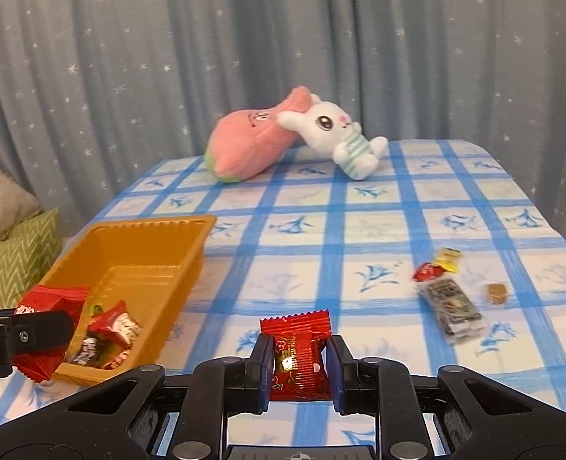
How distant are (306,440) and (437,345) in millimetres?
157

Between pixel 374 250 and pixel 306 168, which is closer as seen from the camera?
pixel 374 250

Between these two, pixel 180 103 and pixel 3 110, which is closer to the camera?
pixel 180 103

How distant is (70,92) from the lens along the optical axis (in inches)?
35.48

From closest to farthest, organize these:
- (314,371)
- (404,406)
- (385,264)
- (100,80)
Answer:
(404,406) → (314,371) → (385,264) → (100,80)

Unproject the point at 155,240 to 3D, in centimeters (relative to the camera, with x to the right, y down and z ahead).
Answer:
(-18.0, 1.4, 50.3)

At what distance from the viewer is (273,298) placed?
1.387 feet

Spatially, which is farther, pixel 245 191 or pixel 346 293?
pixel 245 191

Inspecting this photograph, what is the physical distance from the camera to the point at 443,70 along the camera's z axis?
0.794m

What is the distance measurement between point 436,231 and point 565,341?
0.243 m

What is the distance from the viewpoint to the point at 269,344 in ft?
0.417

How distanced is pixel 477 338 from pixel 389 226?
23.0 centimetres

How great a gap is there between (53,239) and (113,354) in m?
0.806

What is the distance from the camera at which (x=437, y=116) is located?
0.846 metres

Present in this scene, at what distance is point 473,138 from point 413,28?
0.326 metres

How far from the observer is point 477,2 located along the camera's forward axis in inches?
26.27

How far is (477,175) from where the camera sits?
625 millimetres

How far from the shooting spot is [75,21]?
0.807 metres

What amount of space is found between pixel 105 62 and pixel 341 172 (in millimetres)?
723

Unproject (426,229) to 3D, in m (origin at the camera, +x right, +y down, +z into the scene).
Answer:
(0.200, -0.002, 0.494)

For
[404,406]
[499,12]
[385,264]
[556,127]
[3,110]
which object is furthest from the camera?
[3,110]

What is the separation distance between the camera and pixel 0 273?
0.819 metres

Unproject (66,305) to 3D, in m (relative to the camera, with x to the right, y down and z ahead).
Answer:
(-0.122, 0.040, 0.178)
